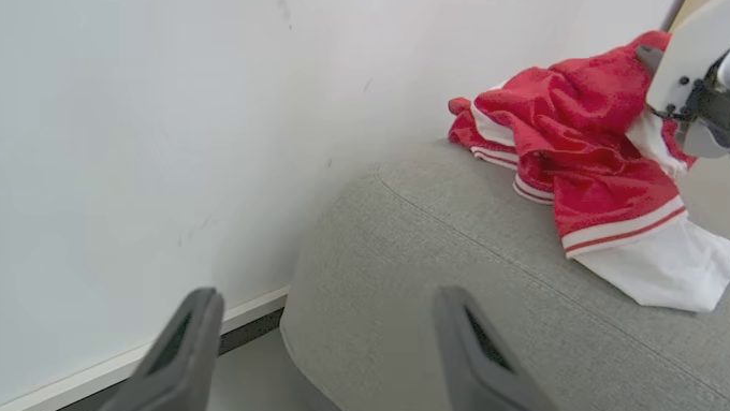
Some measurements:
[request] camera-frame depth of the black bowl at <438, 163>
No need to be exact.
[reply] I don't see the black bowl anywhere in the frame.
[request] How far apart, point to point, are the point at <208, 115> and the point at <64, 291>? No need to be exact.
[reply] 21cm
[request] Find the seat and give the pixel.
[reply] <647, 410>
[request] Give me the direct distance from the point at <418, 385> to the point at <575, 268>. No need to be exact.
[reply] 16cm
